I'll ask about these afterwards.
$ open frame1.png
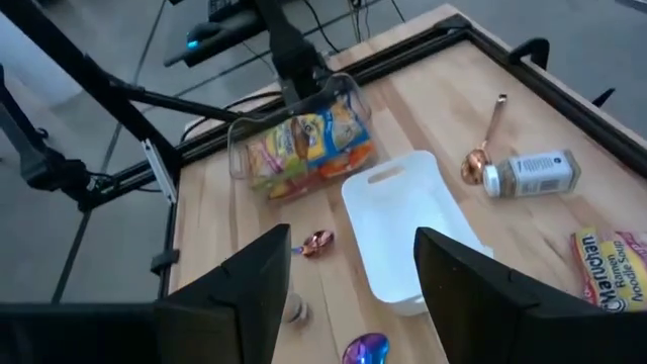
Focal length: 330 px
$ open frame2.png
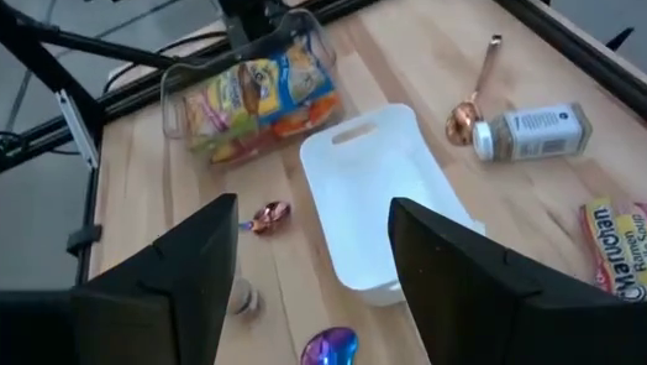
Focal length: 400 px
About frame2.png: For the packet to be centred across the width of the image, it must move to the left.
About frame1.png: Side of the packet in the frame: right.
